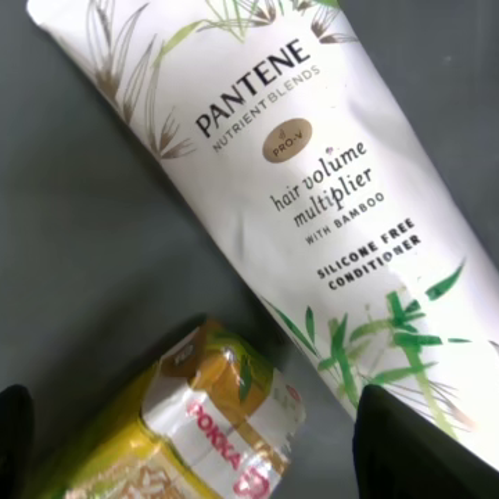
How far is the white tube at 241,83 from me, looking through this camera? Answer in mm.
115 millimeters
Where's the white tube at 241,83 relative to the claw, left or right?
right
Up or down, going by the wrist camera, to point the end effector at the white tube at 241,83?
up
